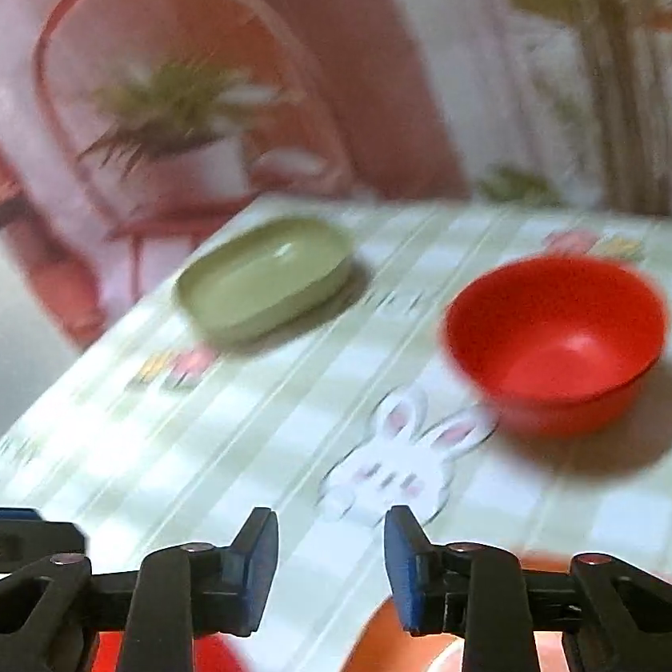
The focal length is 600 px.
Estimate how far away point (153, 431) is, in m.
0.418
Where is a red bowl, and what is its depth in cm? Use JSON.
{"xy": [558, 342], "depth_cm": 32.8}
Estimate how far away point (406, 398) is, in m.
0.357
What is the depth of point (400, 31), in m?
0.449
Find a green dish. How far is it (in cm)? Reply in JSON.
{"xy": [286, 266], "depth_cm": 51.5}
